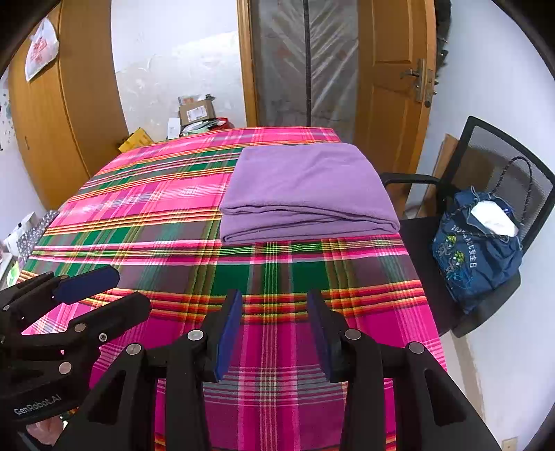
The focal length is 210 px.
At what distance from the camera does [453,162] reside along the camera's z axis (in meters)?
0.531

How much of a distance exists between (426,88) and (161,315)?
925 mm

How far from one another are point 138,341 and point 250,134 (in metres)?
0.552

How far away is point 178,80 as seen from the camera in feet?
3.354

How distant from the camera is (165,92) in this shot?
1.065m

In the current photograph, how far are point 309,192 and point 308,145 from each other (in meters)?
0.130

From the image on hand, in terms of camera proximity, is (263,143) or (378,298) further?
(263,143)

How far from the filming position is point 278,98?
1408 mm

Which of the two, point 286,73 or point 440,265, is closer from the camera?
point 440,265

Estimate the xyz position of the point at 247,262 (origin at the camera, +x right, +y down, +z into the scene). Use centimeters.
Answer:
(-3.1, 2.5, 22.6)

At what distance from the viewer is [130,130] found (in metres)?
1.224

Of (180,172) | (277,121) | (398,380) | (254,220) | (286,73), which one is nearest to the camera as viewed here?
(398,380)

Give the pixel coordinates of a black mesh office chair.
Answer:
[541,180]

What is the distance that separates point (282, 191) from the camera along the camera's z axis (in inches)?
9.81

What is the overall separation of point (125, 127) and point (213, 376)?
5.999 ft

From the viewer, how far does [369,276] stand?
203mm

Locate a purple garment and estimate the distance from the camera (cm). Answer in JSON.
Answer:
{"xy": [305, 190], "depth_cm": 24.6}

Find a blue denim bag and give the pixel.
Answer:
(478,256)

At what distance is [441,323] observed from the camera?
16.98 inches

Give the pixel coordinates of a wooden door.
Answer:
[391, 70]

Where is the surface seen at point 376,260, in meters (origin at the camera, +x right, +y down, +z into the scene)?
(0.109, 0.024, 0.217)
